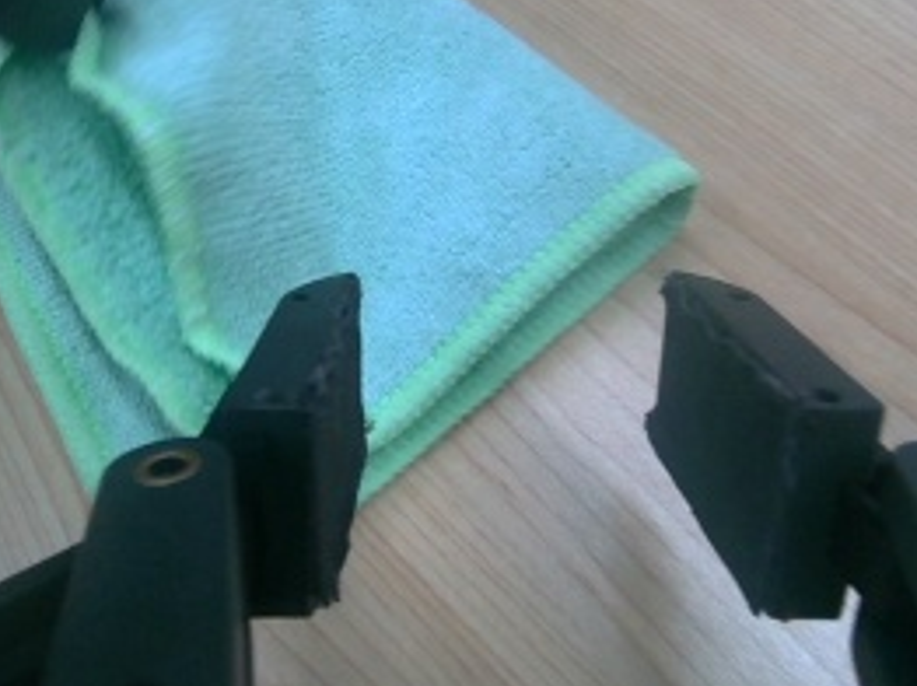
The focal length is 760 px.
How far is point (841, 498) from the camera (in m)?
0.072
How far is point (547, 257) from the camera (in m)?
0.148
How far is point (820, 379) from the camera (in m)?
0.074
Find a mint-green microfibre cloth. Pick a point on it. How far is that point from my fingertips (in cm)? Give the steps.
Where the fingertips would meet: pixel (506, 334), depth ≈ 11.2 cm
Mint-green microfibre cloth: pixel (295, 124), depth ≈ 17.2 cm
Ahead = object depth - fingertip depth = 17.2 - 11.2 = 6.0 cm
Right of the fingertips ≈ -4.3 cm
Down from the fingertips ≈ -4.4 cm
Total distance = sqrt(ahead^2 + right^2 + down^2) = sqrt(6.0^2 + (-4.3)^2 + (-4.4)^2) = 8.6 cm
